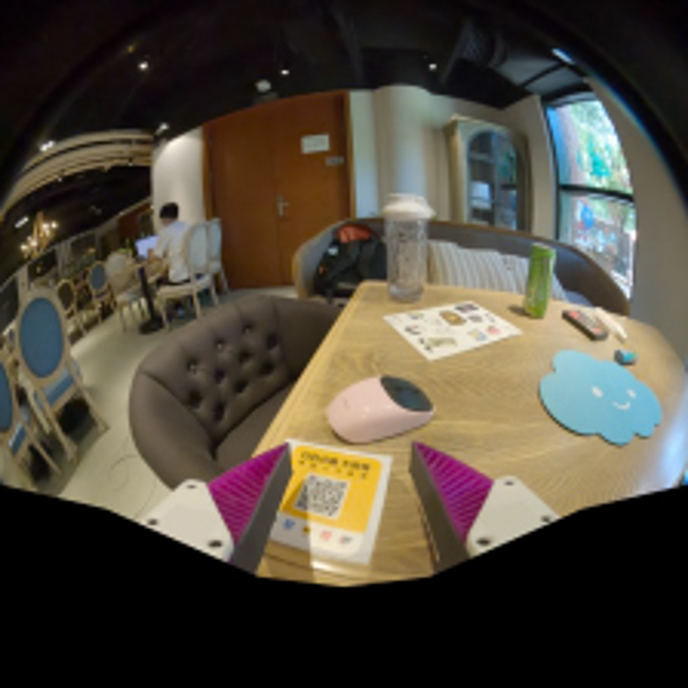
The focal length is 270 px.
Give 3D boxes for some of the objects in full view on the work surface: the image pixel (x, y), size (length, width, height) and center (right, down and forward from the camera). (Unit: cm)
1. pink computer mouse: [382, 406], [9.4, 5.4, 3.5], [3.4, 6.5, 25.0] cm

